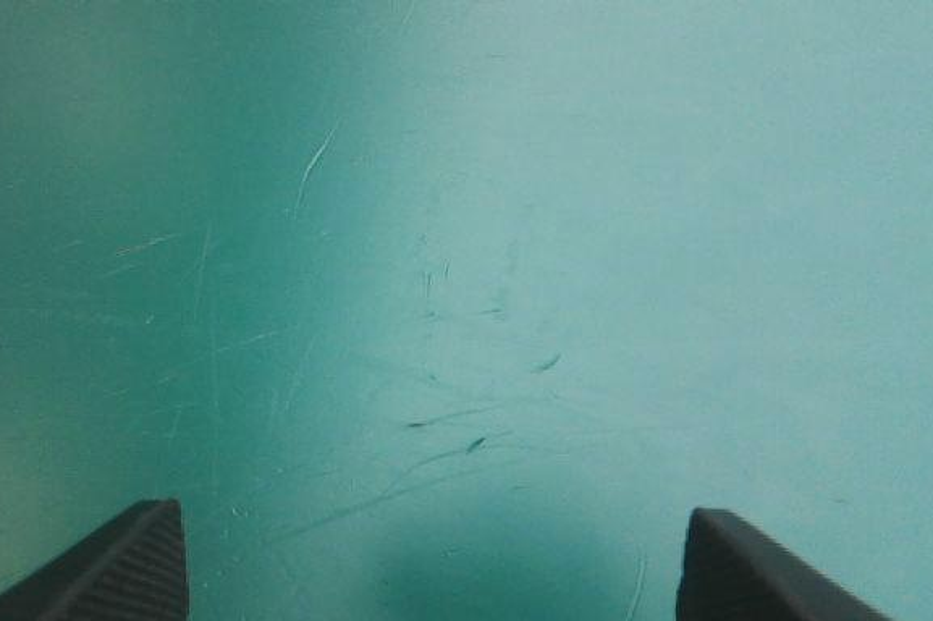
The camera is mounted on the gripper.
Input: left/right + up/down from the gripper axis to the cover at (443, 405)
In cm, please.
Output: 0.4 cm to the right, then 3.1 cm down.
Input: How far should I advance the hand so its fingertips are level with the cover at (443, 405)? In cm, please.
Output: Around 12.4 cm.
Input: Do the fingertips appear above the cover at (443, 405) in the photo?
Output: No.
